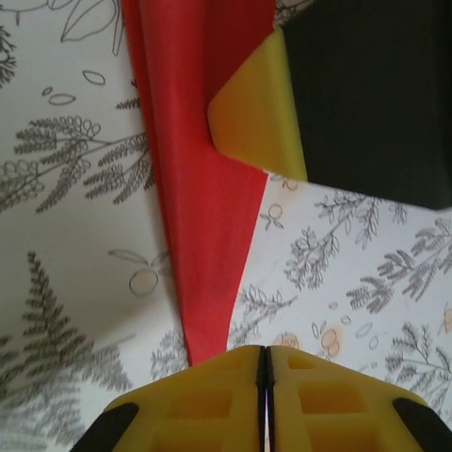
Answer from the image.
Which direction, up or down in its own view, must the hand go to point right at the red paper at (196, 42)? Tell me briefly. Move the hand up.
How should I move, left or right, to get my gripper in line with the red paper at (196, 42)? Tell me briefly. Left for the red paper at (196, 42).
